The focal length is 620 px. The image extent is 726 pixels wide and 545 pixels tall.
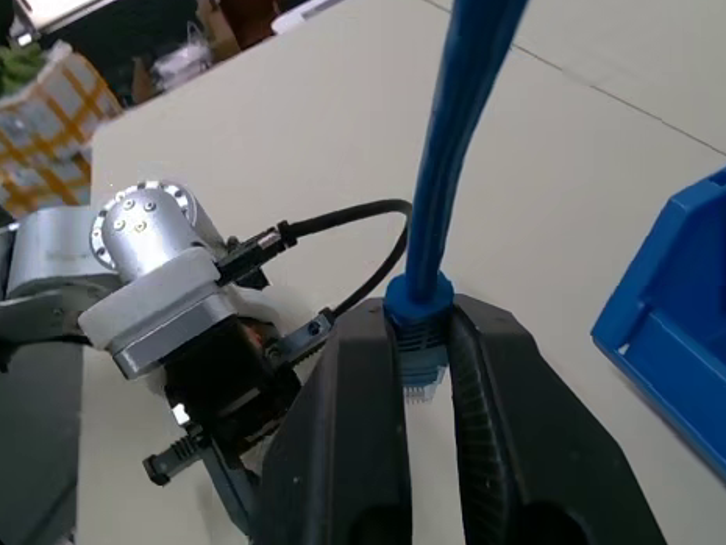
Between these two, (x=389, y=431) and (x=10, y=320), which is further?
(x=10, y=320)

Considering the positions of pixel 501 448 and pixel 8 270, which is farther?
pixel 8 270

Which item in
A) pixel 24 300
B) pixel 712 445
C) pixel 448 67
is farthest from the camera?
pixel 24 300

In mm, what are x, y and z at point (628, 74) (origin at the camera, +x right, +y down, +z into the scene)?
(190, -142, 442)

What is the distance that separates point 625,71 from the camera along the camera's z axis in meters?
0.45

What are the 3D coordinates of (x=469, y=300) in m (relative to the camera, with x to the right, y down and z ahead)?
(0.016, 0.004, 0.094)

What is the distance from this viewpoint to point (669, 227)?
19.3 cm

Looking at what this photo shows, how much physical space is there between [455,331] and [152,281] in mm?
153

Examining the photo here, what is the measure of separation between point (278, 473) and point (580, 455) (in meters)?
0.03

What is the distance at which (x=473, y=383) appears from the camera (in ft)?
0.25

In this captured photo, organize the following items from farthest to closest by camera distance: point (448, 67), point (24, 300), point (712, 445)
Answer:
point (24, 300) → point (712, 445) → point (448, 67)

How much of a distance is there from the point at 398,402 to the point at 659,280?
164 mm

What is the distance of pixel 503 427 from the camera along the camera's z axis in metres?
0.07

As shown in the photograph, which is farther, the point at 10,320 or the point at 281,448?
the point at 10,320

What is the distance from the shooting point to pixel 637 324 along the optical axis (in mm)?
213

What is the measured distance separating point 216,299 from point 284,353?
0.04 metres

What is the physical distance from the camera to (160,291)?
0.699 ft

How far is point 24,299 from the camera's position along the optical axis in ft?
0.95

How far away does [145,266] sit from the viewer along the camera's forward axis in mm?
250

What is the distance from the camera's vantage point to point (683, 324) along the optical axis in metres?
0.23

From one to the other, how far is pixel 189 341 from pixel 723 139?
0.33 metres

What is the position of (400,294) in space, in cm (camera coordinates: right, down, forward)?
(0.6, 0.3, 9.5)

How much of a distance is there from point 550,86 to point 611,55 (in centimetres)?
5.6
